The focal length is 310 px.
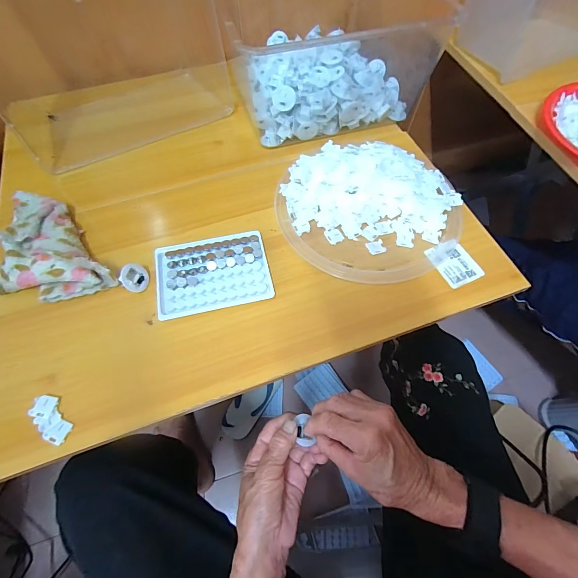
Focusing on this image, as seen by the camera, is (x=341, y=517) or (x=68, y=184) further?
(x=341, y=517)

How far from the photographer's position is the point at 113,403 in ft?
1.02

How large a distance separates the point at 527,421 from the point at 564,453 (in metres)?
0.06

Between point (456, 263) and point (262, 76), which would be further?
point (262, 76)

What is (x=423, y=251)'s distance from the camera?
0.39 metres

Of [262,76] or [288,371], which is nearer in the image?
[288,371]

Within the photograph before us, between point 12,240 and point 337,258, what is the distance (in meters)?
0.37

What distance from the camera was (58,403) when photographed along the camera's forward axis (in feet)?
0.99

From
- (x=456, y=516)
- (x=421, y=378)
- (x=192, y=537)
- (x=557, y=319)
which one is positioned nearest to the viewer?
(x=456, y=516)

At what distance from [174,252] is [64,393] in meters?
0.18

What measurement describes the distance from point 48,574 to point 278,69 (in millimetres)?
924

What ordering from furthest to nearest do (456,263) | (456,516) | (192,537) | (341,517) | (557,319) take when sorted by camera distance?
1. (341,517)
2. (557,319)
3. (456,263)
4. (192,537)
5. (456,516)

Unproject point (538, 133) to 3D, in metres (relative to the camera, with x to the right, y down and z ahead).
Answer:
(0.383, -0.238, 0.481)

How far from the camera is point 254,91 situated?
45.0cm

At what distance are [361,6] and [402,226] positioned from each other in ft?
1.43

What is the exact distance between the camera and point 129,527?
0.29 m

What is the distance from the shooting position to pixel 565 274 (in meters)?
0.56

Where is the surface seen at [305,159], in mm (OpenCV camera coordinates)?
(22, -178, 433)

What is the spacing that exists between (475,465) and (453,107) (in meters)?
0.83

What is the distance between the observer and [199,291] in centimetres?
36.1

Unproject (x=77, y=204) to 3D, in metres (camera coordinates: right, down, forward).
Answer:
(-0.338, -0.135, 0.502)

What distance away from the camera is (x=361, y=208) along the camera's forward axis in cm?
40.5

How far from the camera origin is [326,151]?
438 millimetres
